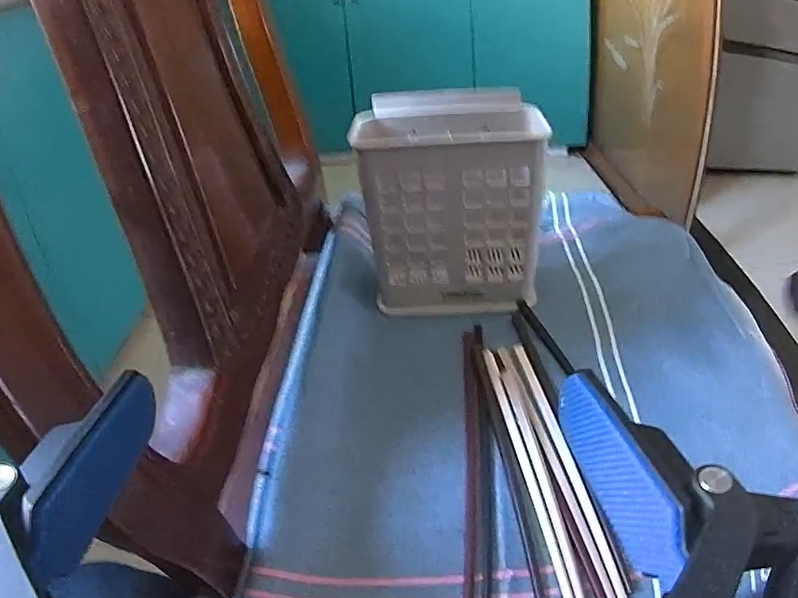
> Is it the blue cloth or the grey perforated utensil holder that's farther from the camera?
the grey perforated utensil holder
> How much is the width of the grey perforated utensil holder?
5.2 in
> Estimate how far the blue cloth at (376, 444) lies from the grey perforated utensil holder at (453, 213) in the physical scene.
6.8 in
